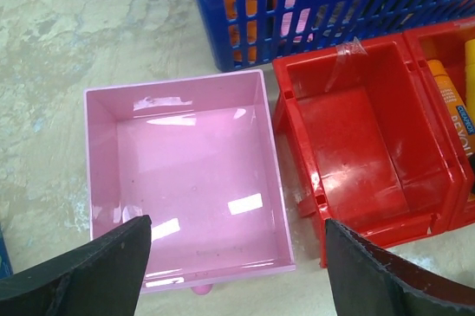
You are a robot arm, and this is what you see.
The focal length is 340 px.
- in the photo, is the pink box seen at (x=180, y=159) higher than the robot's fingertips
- Yes.
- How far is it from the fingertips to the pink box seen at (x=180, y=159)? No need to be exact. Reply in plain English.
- It's 20 centimetres.
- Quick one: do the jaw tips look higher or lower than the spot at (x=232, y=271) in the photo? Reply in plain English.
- In the photo, the jaw tips appear higher than the spot at (x=232, y=271).
